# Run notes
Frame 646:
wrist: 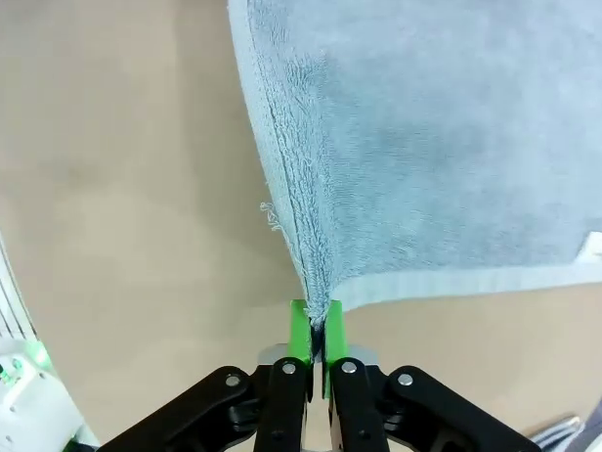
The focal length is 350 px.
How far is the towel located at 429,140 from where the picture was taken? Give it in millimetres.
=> 160 mm
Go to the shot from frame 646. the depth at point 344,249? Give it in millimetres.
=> 180 mm
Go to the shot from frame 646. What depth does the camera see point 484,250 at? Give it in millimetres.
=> 188 mm
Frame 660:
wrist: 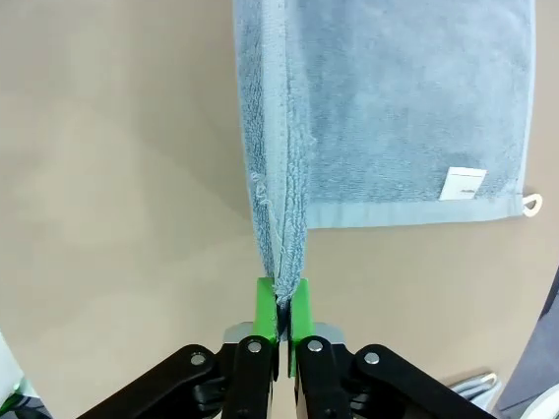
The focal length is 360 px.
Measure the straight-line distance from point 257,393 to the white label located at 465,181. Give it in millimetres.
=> 234 mm
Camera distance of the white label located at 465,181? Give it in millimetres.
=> 251 mm
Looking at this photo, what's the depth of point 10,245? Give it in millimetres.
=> 240 mm
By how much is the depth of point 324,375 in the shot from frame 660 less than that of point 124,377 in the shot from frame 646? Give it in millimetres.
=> 138 mm
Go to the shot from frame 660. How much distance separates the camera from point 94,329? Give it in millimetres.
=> 277 mm
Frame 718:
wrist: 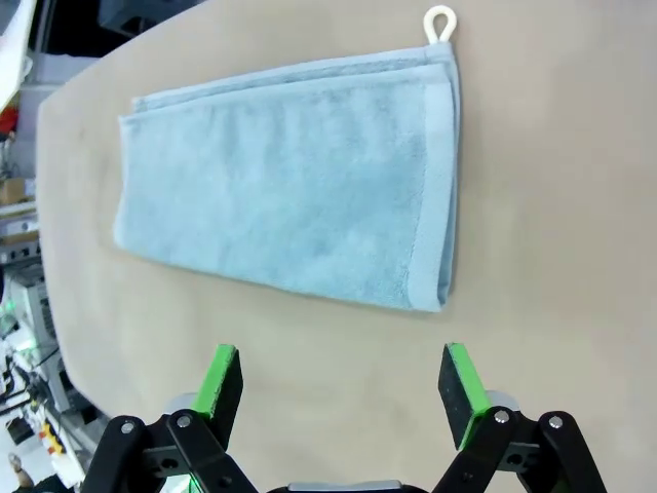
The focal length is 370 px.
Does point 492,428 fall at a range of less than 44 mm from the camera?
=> no
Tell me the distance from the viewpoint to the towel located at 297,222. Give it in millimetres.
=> 284 mm
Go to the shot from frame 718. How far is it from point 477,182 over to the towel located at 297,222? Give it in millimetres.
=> 136 mm
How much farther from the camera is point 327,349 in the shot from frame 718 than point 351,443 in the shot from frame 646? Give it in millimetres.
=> 221 mm
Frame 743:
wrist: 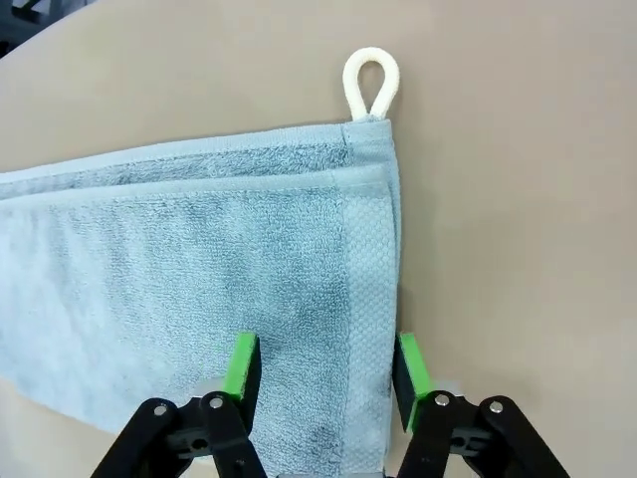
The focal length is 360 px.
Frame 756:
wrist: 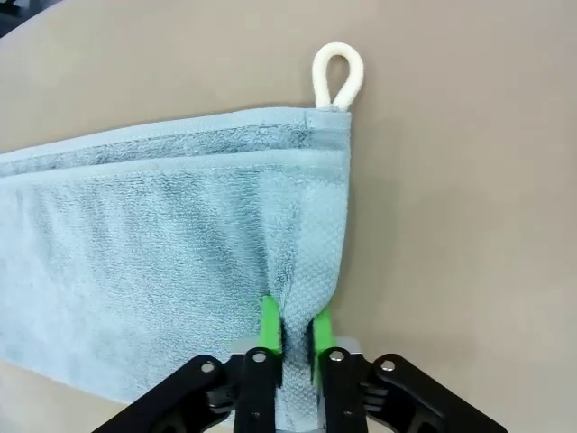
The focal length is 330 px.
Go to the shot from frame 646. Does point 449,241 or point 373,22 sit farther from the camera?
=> point 449,241
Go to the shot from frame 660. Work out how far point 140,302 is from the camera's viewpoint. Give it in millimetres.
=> 268 mm
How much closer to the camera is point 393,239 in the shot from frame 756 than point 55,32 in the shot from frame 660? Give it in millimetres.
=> 41 mm
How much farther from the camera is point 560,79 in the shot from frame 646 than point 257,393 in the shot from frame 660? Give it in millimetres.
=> 72 mm
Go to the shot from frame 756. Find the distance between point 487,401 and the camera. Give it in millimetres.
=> 162 mm
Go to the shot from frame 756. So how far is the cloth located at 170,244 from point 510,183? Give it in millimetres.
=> 162 mm
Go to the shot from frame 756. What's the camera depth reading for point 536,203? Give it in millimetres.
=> 130 mm
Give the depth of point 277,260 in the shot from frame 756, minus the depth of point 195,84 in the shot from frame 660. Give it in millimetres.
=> -78 mm
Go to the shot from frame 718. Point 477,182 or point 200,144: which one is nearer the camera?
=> point 477,182
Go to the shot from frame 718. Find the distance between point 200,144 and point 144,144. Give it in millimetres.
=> 96 mm
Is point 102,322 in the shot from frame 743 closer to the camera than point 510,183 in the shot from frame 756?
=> no
